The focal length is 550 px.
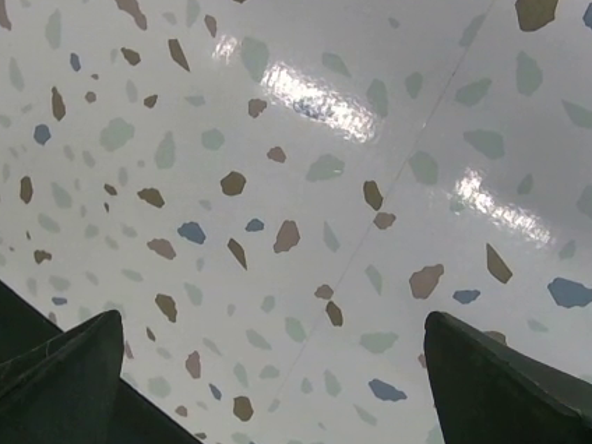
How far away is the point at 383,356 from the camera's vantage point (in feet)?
0.899

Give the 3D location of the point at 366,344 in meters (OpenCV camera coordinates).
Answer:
(0.035, 0.062, 0.276)

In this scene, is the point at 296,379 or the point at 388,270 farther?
the point at 296,379

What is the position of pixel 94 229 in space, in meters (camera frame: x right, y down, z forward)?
(-0.127, 0.005, 0.342)

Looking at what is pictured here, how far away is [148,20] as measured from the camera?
0.918ft

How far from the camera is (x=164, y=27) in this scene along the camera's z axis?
27.7 centimetres

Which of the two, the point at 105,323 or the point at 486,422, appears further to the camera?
the point at 105,323

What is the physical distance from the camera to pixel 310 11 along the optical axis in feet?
0.793

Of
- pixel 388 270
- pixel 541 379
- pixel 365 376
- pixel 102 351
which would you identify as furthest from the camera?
pixel 365 376

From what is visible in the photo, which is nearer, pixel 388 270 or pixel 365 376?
pixel 388 270

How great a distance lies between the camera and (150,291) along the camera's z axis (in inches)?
13.21

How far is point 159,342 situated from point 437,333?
0.247m

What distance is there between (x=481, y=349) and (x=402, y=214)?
0.142 metres

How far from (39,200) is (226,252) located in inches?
5.78

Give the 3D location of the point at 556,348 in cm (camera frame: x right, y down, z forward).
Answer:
(11.1, 5.4, 23.4)

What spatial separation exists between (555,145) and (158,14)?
0.193m

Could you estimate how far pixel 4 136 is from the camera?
355 millimetres

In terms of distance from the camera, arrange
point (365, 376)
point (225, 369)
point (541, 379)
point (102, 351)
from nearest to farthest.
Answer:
point (541, 379) → point (102, 351) → point (365, 376) → point (225, 369)

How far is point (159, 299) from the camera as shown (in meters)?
0.334

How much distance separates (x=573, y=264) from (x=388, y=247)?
0.076 meters

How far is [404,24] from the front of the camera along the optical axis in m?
0.226

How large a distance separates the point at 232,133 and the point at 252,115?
0.59 inches

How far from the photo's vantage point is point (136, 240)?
32.8 centimetres
